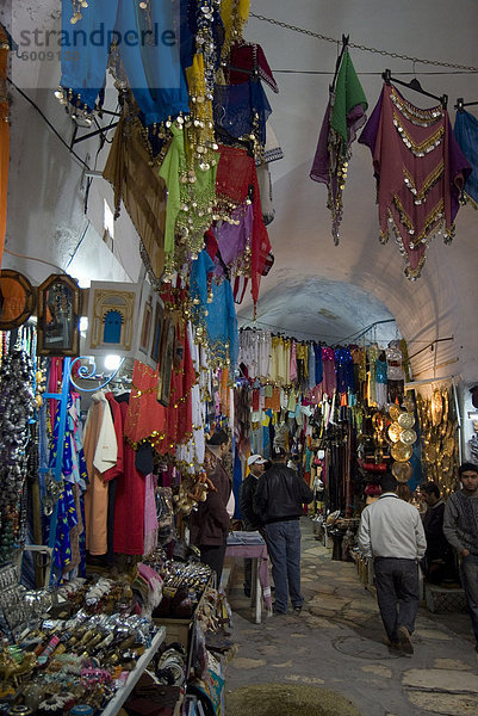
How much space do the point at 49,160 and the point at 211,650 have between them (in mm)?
3323

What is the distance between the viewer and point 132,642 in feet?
8.07

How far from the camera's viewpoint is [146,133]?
287 cm

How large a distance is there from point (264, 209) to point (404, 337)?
711 centimetres

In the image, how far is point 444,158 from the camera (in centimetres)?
513

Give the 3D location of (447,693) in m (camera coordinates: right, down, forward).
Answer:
(1.55, 2.50, 4.32)

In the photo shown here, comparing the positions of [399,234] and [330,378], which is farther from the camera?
[330,378]

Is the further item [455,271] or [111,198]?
[455,271]

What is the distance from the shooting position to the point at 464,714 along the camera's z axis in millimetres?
3949

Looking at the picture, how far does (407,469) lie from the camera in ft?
34.0

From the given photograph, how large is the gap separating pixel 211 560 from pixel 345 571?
15.0ft

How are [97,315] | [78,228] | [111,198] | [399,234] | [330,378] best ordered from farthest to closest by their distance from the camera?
[330,378] → [399,234] → [111,198] → [78,228] → [97,315]

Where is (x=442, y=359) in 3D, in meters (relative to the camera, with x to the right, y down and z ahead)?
(3.19, 0.03, 9.07)

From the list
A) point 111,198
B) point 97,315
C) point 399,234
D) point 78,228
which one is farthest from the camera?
point 399,234

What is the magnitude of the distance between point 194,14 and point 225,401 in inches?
203

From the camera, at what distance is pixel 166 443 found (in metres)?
4.07

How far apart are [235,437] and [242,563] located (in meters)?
2.86

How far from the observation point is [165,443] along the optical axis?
13.3ft

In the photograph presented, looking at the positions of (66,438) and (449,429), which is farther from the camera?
(449,429)

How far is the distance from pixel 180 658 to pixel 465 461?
5.96m

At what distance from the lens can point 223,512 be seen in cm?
542

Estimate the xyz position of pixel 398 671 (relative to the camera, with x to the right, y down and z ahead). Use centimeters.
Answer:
(133, 260, 481)

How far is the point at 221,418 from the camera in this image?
7371 millimetres
